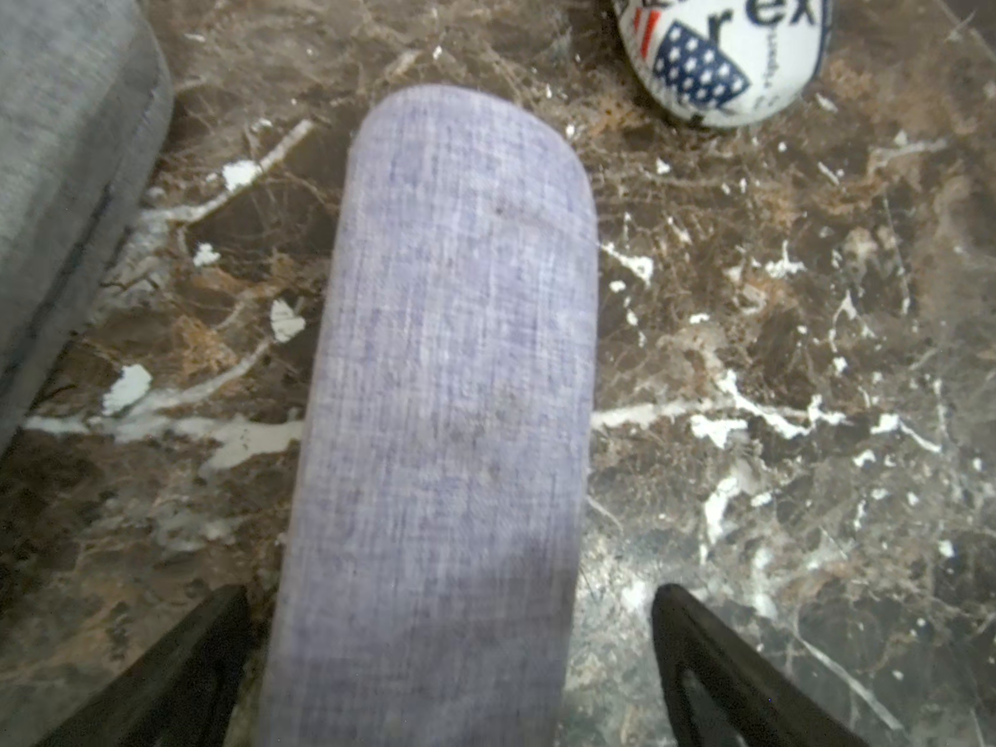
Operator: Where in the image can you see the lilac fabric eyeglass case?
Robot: column 454, row 322
